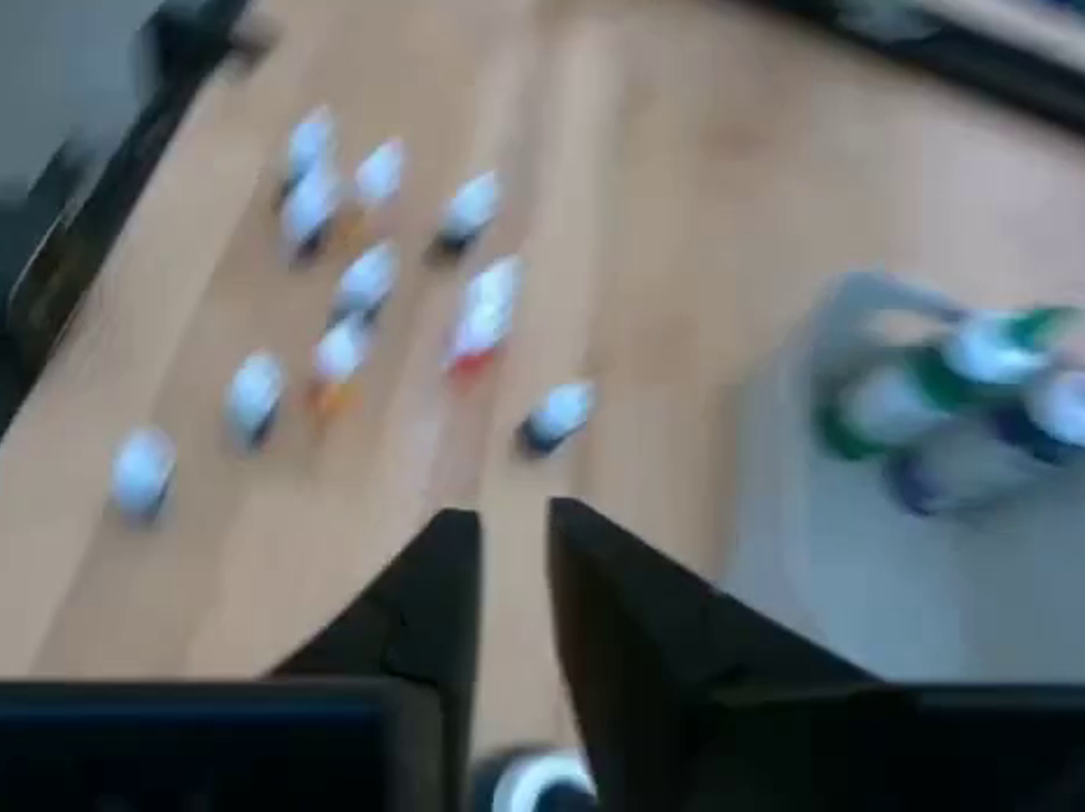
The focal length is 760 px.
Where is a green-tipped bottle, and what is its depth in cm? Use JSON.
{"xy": [962, 368], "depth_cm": 31.0}
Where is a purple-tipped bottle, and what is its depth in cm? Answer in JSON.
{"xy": [1076, 417], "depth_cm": 29.7}
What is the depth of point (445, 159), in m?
0.411
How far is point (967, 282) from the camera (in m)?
0.475
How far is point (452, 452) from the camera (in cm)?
33.0
